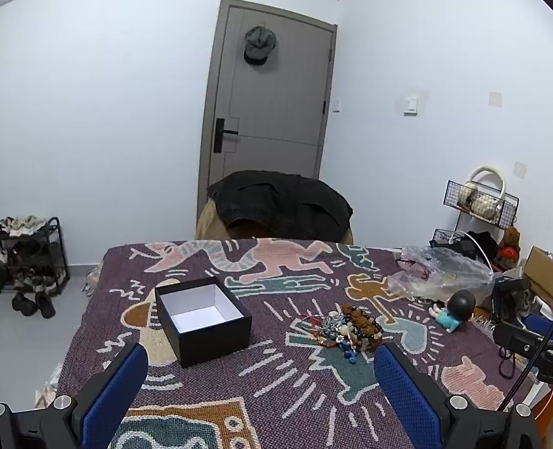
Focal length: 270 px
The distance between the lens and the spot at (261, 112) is 176cm.
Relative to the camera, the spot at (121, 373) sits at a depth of 7cm.
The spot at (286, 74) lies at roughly 172cm from the camera.
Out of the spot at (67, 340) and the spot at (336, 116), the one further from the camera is the spot at (336, 116).
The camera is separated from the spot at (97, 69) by 125cm.
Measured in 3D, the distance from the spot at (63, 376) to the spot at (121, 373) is 28cm.
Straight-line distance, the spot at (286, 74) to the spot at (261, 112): 35cm.
